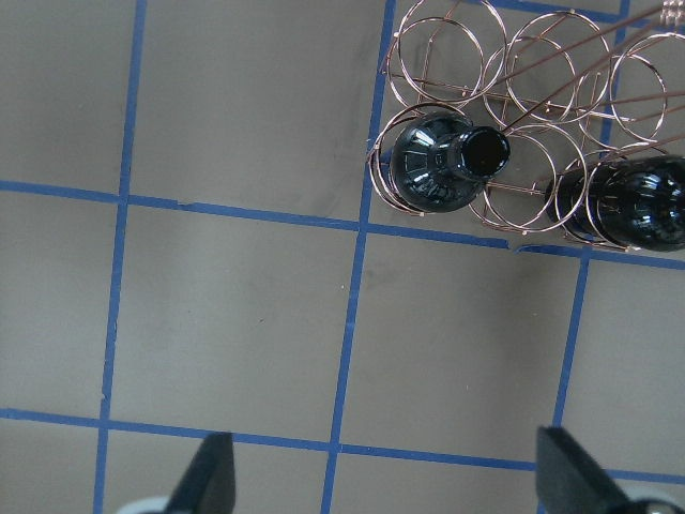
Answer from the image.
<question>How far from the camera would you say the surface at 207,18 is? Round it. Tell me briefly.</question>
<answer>The depth of the surface at 207,18 is 19 inches.</answer>
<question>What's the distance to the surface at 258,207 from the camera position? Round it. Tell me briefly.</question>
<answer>The camera is separated from the surface at 258,207 by 20 inches.</answer>
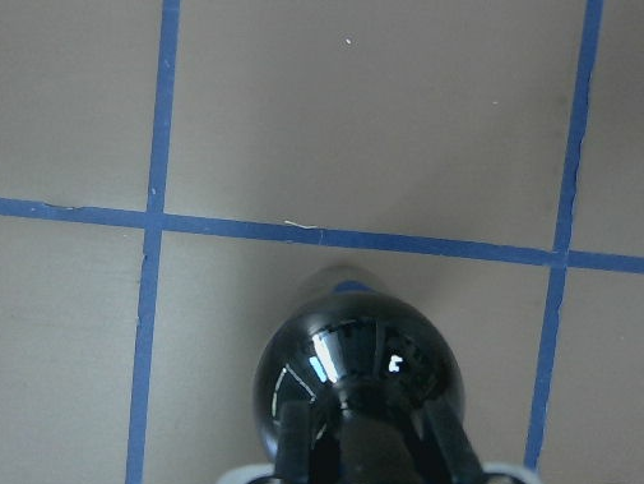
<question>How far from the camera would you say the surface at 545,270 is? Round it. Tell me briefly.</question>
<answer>The depth of the surface at 545,270 is 14 inches.</answer>
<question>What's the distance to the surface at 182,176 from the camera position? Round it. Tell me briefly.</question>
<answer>The camera is separated from the surface at 182,176 by 14 inches.</answer>
